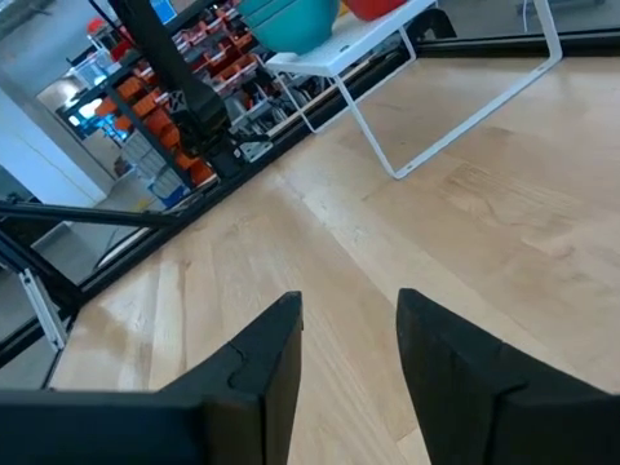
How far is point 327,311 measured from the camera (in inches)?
13.22

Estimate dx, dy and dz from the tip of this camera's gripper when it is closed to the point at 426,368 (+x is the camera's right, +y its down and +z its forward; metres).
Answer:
(0.014, 0.008, -0.025)

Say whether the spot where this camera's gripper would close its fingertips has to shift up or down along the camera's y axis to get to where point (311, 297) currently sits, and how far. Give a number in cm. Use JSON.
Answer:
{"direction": "down", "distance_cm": 3.7}

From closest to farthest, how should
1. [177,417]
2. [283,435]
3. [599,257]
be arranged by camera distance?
[177,417], [283,435], [599,257]

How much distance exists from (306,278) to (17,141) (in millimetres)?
5432

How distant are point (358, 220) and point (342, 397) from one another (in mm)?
195

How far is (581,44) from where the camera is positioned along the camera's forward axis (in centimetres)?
40.8

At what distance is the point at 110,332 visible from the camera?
0.563 metres

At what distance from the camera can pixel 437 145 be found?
43.3 centimetres

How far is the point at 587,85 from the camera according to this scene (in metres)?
0.368

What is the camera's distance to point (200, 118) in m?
0.650

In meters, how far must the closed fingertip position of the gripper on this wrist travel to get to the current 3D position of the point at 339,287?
0.245

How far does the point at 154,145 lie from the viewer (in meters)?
2.778

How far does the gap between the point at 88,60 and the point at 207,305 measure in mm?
2859

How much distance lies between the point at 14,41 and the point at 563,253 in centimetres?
559.9

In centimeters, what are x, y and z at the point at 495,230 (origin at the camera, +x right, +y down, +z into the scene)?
(13.2, -0.1, 29.9)

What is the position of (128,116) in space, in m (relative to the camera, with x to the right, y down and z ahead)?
(-1.179, -0.750, 2.694)

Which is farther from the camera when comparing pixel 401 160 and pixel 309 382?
pixel 401 160

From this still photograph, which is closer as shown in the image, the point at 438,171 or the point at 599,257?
the point at 599,257

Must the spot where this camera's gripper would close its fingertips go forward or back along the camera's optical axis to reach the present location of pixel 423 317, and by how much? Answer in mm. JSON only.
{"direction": "back", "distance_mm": 22}

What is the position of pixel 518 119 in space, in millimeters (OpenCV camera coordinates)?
(194, -105, 390)

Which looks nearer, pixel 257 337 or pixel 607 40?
pixel 257 337

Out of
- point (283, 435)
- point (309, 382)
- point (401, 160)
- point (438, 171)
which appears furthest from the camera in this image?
point (401, 160)

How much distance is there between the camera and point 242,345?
72mm

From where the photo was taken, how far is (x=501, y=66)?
496mm

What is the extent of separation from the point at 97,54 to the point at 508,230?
319.2cm

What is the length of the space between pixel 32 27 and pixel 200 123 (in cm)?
498.4
